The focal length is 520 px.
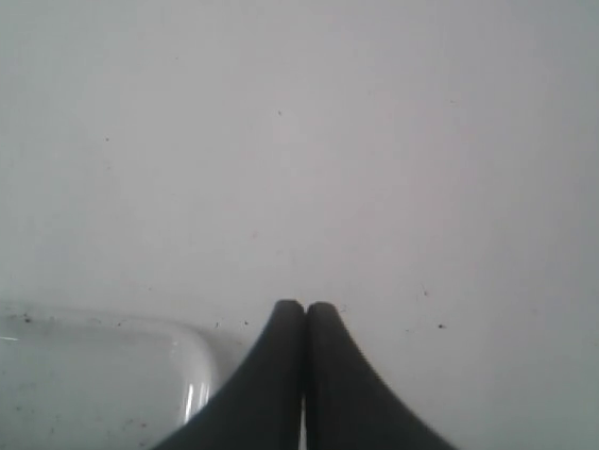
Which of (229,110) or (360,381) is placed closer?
(360,381)

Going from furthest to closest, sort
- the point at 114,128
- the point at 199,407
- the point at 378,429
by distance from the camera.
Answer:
the point at 114,128
the point at 199,407
the point at 378,429

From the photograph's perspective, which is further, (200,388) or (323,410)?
(200,388)

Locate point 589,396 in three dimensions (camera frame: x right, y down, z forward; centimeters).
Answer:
(15.4, 9.0, 28.1)

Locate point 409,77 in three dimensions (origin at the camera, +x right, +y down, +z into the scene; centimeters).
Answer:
(7.2, -9.7, 33.9)

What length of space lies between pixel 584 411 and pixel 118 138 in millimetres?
298

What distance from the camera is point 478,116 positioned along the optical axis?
33.2cm

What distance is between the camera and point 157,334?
274 mm

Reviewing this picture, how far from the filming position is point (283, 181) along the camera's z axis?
1.017 feet

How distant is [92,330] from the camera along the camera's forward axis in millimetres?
274

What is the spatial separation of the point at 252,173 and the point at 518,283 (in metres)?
0.17

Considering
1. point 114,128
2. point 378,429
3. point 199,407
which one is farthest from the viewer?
point 114,128

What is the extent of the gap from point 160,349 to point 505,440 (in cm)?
18.1

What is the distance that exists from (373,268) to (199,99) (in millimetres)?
149

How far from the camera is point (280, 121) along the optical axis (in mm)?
322

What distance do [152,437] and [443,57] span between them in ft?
0.93

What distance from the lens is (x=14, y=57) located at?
0.33 meters

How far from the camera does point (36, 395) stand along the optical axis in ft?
0.87

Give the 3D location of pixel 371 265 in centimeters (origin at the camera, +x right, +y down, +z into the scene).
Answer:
(4.1, 2.3, 29.7)

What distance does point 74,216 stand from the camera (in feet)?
0.97

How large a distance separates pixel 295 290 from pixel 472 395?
0.11 m

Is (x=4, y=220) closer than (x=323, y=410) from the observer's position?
No

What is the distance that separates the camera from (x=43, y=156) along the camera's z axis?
0.30 meters
